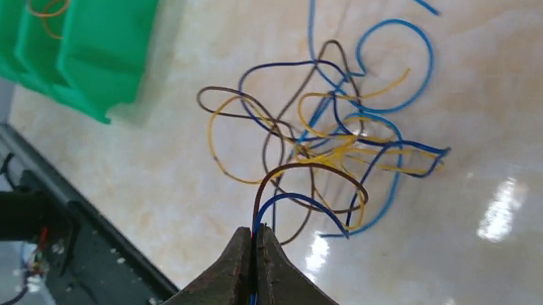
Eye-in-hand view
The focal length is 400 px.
[request] Relative to where the hand is now, is the green compartment tray @ (91, 69) left or right?
[reply] Left
[request] Determine if the end effector, advanced 0.4 meters along its pointing direction, would still be short of the green compartment tray @ (91, 69). Return a boolean.
[reply] False
